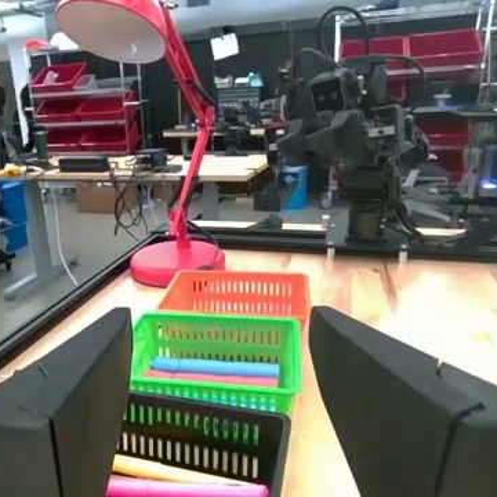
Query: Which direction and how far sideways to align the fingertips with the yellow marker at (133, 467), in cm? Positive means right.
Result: -4.6
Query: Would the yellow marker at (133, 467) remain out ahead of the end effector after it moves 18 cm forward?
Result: No.
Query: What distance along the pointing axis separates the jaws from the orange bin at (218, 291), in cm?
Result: 38.5
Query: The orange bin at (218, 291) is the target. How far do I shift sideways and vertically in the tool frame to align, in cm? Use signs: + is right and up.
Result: [2.9, -16.9]
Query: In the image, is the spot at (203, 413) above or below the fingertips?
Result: Below.
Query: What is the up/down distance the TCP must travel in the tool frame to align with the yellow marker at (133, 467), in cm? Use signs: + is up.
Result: -18.6
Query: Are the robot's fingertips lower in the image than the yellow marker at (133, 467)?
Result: No.
